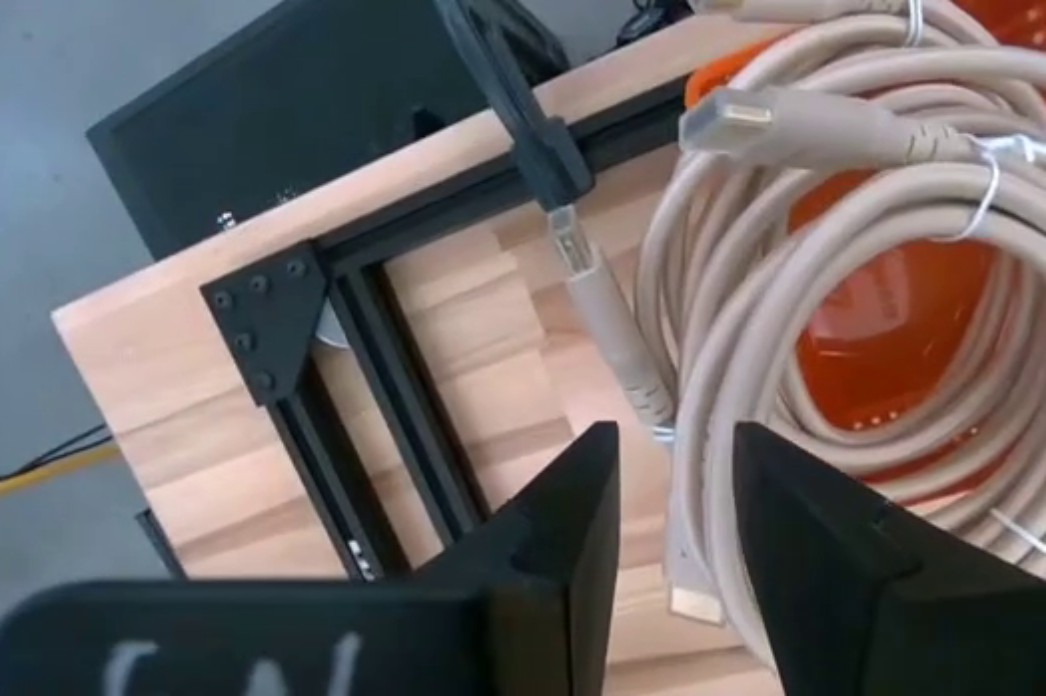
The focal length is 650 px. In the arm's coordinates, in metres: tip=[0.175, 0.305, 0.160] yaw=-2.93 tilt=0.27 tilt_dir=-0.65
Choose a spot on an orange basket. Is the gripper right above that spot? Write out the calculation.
Orange basket: pixel (881, 338)
Where the gripper would land: (691, 423)
Offset right in the image ≈ 0.066 m
Offset up in the image ≈ -0.002 m
Image right, in the arm's axes = (cos(yaw), sin(yaw)) = (cos(-2.93), sin(-2.93)) = (-0.978, -0.210)
Image up, in the arm's axes = (-sin(yaw), cos(yaw)) = (0.210, -0.978)
Move = offset right · image right + offset up · image up = 0.066 · (-0.978, -0.210) + (-0.002) · (0.210, -0.978) = (-0.065, -0.012) m
New position = tip + move = (0.175, 0.305) + (-0.065, -0.012) = (0.110, 0.293) m
Length of the move = √((-0.065)² + (-0.012)²) = 0.066 m
Lined up (within 0.02 m)? 0.066 ≥ 0.02, so no
